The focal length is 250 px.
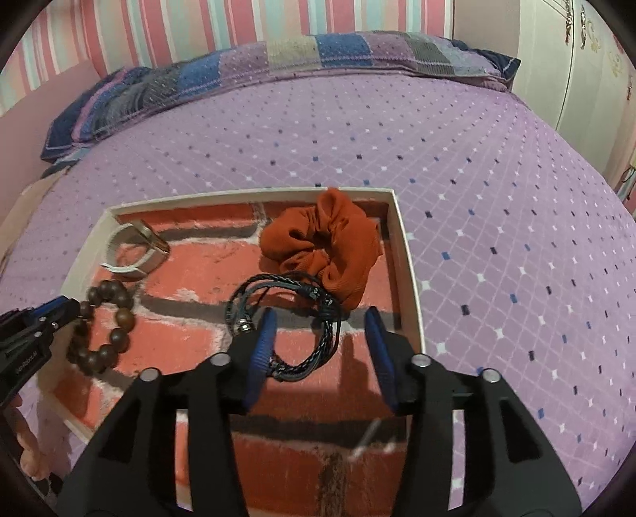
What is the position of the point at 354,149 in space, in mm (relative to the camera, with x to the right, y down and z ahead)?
(49, -136, 301)

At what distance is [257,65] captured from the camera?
0.601m

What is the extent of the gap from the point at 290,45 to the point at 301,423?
2.983ft

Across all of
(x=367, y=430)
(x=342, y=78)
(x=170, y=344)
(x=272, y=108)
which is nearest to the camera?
(x=367, y=430)

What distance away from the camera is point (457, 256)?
0.190 meters

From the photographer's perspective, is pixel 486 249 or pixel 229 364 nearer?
pixel 229 364

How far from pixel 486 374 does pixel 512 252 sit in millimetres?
185

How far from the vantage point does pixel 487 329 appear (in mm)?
147

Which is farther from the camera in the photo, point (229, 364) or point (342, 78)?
point (342, 78)

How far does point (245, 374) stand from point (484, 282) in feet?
0.633

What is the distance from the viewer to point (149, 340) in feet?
0.524

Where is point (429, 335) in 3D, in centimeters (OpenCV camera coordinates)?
(7.9, 5.8, 15.4)

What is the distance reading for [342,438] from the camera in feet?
0.385

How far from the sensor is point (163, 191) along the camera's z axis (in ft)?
0.939

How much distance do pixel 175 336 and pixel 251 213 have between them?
0.131 m

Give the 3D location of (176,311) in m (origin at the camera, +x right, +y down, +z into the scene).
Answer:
(-0.117, 0.048, 0.176)

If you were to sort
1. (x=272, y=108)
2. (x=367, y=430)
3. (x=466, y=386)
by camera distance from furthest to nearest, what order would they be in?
1. (x=272, y=108)
2. (x=367, y=430)
3. (x=466, y=386)

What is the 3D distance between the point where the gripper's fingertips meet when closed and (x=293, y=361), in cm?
4.4

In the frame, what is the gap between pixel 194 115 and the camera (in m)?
0.514

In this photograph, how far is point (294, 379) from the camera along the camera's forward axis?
14.1 centimetres

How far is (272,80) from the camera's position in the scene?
2.048ft

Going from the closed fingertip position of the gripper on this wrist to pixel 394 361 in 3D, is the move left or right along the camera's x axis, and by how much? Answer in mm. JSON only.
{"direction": "right", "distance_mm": 26}

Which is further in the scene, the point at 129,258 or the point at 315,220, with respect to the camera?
the point at 129,258

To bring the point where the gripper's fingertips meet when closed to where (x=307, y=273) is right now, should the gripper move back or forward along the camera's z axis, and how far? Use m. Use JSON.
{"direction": "forward", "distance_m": 0.024}

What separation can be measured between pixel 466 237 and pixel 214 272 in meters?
0.231

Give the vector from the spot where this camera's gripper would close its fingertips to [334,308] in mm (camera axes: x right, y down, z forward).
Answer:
(9, -4, 14)

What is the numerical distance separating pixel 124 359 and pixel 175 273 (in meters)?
0.096
